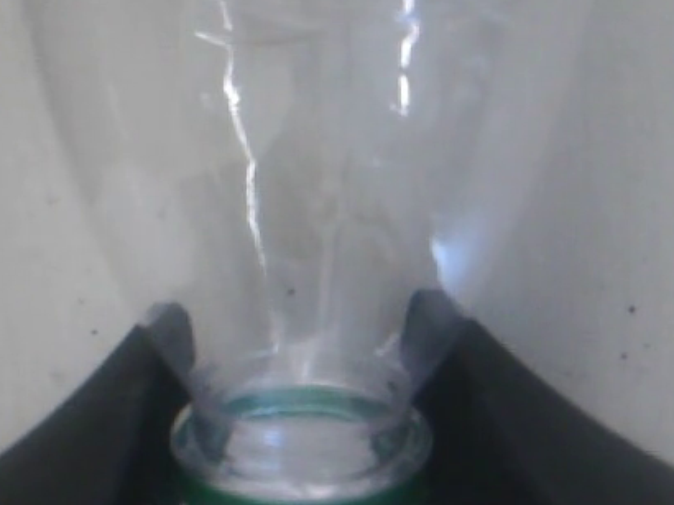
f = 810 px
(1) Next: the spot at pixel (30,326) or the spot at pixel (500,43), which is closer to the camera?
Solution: spot at pixel (500,43)
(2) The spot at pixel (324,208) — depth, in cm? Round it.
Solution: 14
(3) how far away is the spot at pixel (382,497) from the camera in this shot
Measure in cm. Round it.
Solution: 10
